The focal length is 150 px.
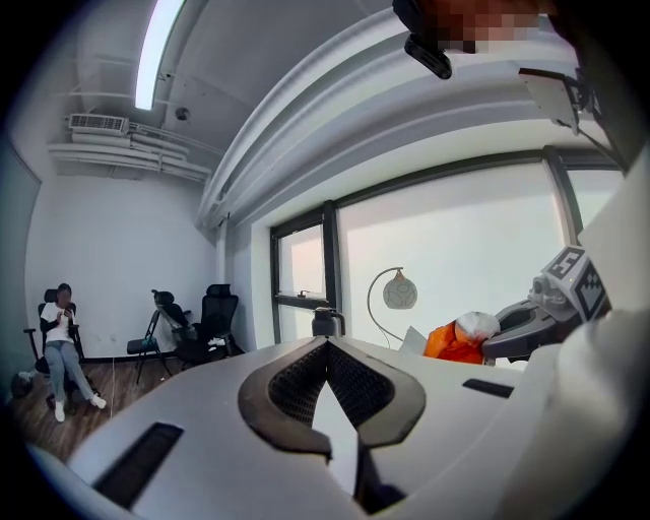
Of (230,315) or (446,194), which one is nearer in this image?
(446,194)

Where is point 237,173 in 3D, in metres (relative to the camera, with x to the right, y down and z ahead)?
(-1.082, -1.092, 1.574)

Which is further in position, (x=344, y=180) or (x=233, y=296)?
(x=233, y=296)

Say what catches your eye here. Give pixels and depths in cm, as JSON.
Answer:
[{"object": "orange pack", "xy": [454, 343], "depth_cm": 15.2}]

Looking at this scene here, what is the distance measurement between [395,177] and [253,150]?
1455 millimetres

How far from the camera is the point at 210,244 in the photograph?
2170 mm

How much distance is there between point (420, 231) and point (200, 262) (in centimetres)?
282.2

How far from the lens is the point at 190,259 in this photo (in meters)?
1.903

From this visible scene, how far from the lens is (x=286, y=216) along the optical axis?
1570 millimetres

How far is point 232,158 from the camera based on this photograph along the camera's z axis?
2.832ft

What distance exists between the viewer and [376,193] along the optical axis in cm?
106.3

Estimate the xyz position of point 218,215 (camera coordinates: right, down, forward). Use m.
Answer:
(-1.371, -0.600, 1.701)

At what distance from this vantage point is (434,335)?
173 mm

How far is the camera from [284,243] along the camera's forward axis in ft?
5.960

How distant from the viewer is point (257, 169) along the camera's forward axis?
40.06 inches

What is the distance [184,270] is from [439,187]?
3.087 metres

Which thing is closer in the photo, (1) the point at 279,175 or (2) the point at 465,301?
(2) the point at 465,301

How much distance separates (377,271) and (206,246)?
252.9cm
